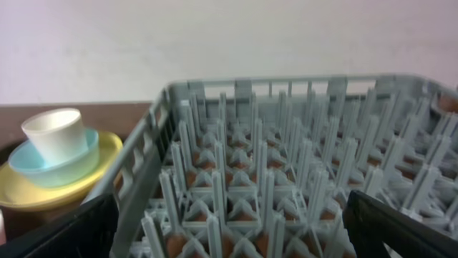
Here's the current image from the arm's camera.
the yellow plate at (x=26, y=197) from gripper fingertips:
37.7 centimeters.
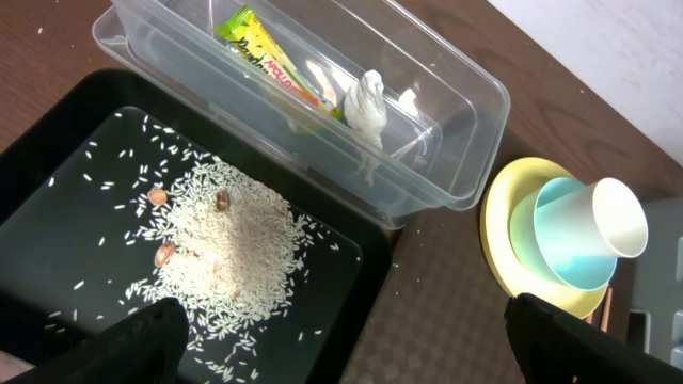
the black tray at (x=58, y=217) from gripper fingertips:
25.9 centimeters.
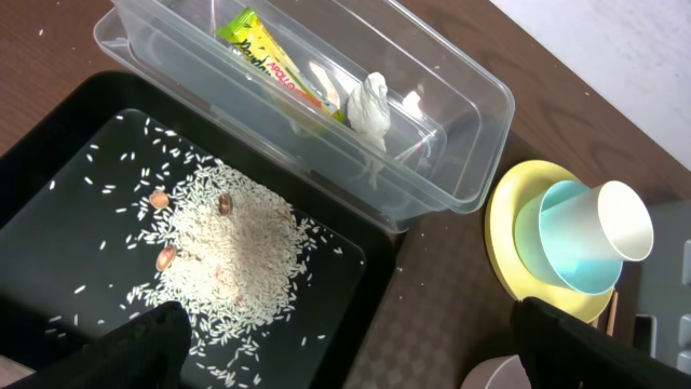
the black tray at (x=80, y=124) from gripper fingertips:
27.0 centimeters.
